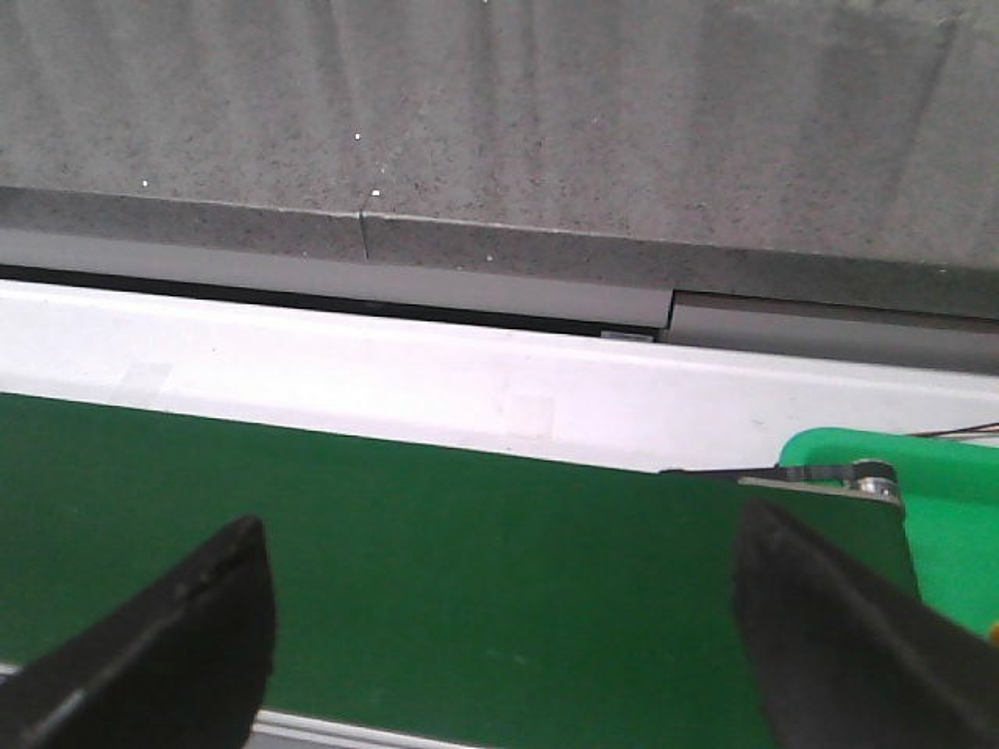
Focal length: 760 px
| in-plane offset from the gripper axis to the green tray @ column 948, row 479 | right: 26 centimeters and down: 15 centimeters |
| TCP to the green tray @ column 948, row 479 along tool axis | 29 centimeters |
